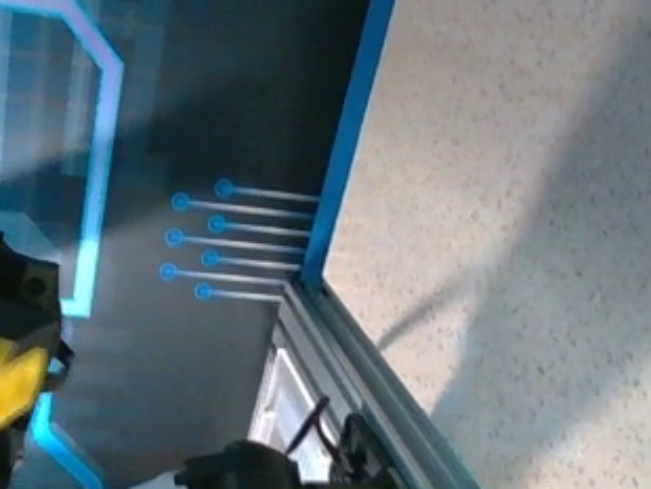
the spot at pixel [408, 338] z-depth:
60.3 centimeters
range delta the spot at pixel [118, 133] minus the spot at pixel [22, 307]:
52.3 centimeters
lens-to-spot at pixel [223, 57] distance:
73.9 centimeters
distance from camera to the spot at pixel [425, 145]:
61.3 centimeters
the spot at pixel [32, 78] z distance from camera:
69.1 centimeters
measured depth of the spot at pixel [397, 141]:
65.7 centimeters
